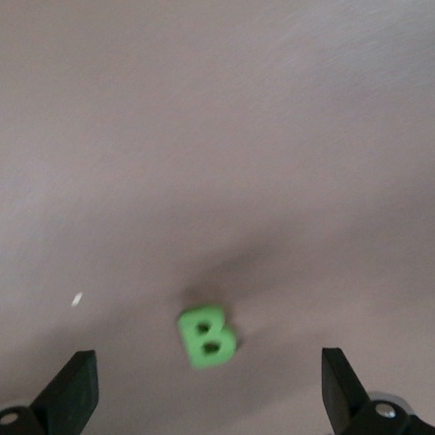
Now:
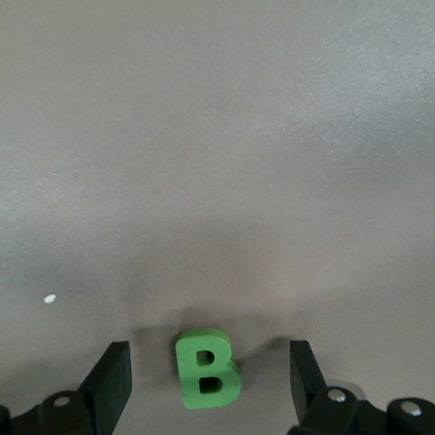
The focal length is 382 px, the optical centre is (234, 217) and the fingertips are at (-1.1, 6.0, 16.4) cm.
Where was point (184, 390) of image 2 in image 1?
[188, 355]
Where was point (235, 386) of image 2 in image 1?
[231, 346]
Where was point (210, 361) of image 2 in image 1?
[208, 330]
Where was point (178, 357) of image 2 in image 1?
[181, 330]
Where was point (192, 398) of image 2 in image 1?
[195, 361]
